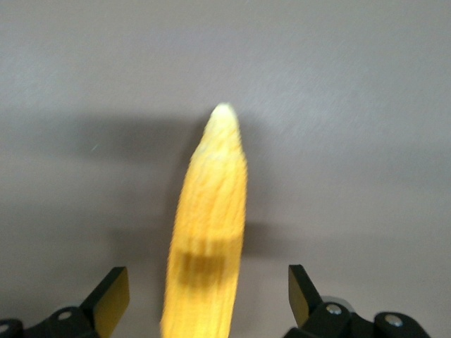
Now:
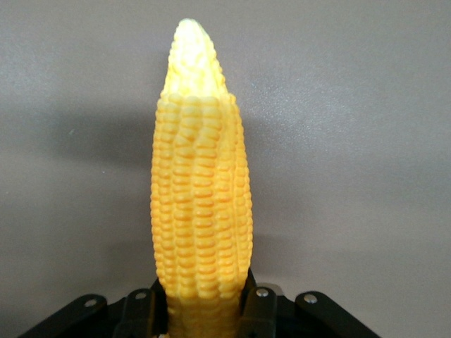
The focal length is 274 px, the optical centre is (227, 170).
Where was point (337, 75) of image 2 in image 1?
[323, 80]
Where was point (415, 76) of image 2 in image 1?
[392, 79]
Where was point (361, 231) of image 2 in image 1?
[348, 216]
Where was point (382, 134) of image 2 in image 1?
[364, 131]
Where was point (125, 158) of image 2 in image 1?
[139, 156]
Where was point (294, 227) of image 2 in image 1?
[288, 214]
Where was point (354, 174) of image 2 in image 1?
[340, 167]
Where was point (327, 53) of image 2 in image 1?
[314, 61]
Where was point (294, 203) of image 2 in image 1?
[287, 192]
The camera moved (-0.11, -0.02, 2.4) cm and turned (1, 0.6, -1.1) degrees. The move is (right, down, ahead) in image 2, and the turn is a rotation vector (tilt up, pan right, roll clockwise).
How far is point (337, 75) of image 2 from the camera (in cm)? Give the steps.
In image 1: (323, 80)
Lens distortion: small
Corrected for the turn = (323, 80) rotated by (-1, -0.6, 1.1) degrees = (321, 87)
Shift in x = 321 - 337 = -16 px
Pixels from centre = 321 - 227 = 94 px
Depth = (focal length · move right - pixels from centre · move ahead) / shift = (274 · (-0.11) - 94 · 2.4) / (-16) = (-30.14 - 225.6) / (-16) = -255.74 / (-16) = 16.0 cm
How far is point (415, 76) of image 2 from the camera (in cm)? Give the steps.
In image 1: (392, 79)
Lens distortion: small
Corrected for the turn = (392, 79) rotated by (-1, -0.6, 1.1) degrees = (389, 88)
Shift in x = 389 - 415 = -26 px
Pixels from centre = 389 - 227 = 162 px
Depth = (focal length · move right - pixels from centre · move ahead) / shift = (274 · (-0.11) - 162 · 2.4) / (-26) = (-30.14 - 388.8) / (-26) = -418.94 / (-26) = 16.1 cm
